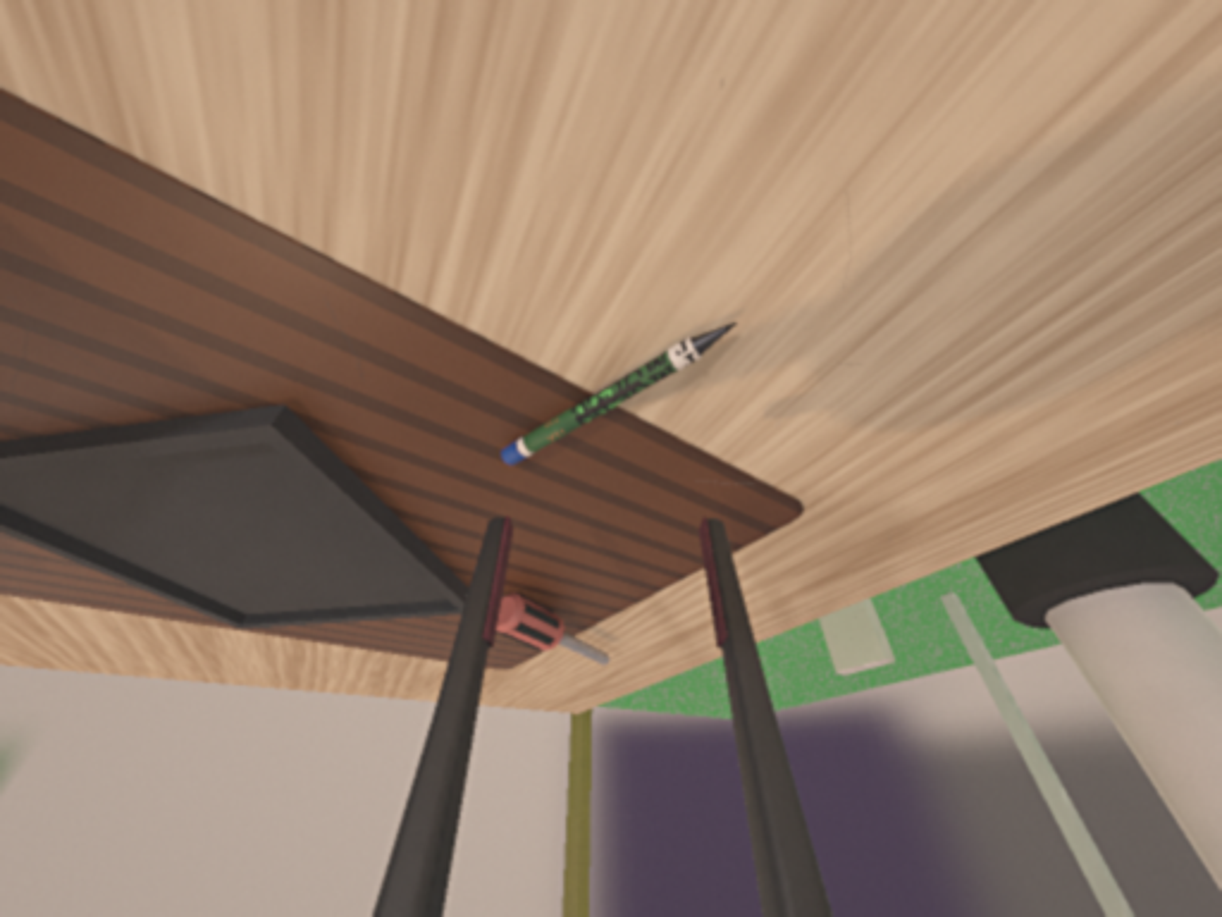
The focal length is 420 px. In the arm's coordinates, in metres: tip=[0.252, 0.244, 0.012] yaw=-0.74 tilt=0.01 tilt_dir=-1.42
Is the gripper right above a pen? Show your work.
Pen: at (614, 392)
Spot straight below the gripper: (606, 434)
Gap right in the picture ≈ 0.002 m
Gap up in the picture ≈ 0.026 m
Picture right, in the arm's axes = (cos(yaw), sin(yaw)) = (cos(-0.74), sin(-0.74)) = (0.738, -0.674)
Picture up, in the arm's axes = (-sin(yaw), cos(yaw)) = (0.674, 0.738)
Move = gap right × picture right + gap up × picture up = 0.002 × (0.738, -0.674) + 0.026 × (0.674, 0.738) = (0.019, 0.018) m
Goal = tip + move = (0.252, 0.244) + (0.019, 0.018) = (0.271, 0.262) m
Length of the move = √(0.019² + 0.018²) = 0.026 m
Lined up (within 0.02 m)? 0.026 ≥ 0.02, so no
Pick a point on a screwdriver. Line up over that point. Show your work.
Screwdriver: at (540, 629)
Spot straight below the gripper: (606, 434)
Gap right in the picture ≈ -0.042 m
Gap up in the picture ≈ -0.162 m
Picture right, in the arm's axes = (cos(yaw), sin(yaw)) = (cos(-0.74), sin(-0.74)) = (0.738, -0.674)
Picture up, in the arm's axes = (-sin(yaw), cos(yaw)) = (0.674, 0.738)
Move = gap right × picture right + gap up × picture up = -0.042 × (0.738, -0.674) + (-0.162) × (0.674, 0.738) = (-0.140, -0.091) m
Goal = tip + move = (0.252, 0.244) + (-0.140, -0.091) = (0.112, 0.153) m
Length of the move = √((-0.140)² + (-0.091)²) = 0.167 m
Already lined up (within 0.02 m)? 0.167 ≥ 0.02, so no
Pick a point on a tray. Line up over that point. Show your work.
Tray: at (225, 519)
Spot straight below the gripper: (606, 434)
Gap right in the picture ≈ -0.178 m
Gap up in the picture ≈ -0.054 m
Picture right, in the arm's axes = (cos(yaw), sin(yaw)) = (cos(-0.74), sin(-0.74)) = (0.738, -0.674)
Picture up, in the arm's axes = (-sin(yaw), cos(yaw)) = (0.674, 0.738)
Move = gap right × picture right + gap up × picture up = -0.178 × (0.738, -0.674) + (-0.054) × (0.674, 0.738) = (-0.168, 0.080) m
Goal = tip + move = (0.252, 0.244) + (-0.168, 0.080) = (0.084, 0.324) m
Length of the move = √((-0.168)² + 0.080²) = 0.186 m
Already lined up (within 0.02 m)? 0.186 ≥ 0.02, so no
